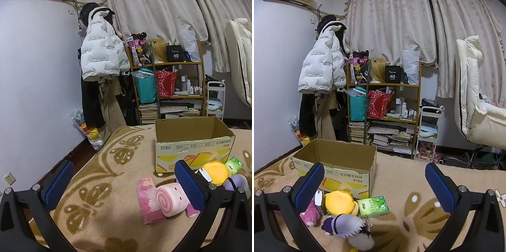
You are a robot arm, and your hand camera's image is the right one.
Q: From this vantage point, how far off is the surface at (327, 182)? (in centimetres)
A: 39.5
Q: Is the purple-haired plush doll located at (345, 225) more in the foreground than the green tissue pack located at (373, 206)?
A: yep
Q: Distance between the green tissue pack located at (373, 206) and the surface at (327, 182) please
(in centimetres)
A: 16.7
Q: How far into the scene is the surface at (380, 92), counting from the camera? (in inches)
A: 57.0
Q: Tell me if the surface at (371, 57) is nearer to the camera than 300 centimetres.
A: yep
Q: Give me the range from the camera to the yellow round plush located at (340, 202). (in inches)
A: 13.1
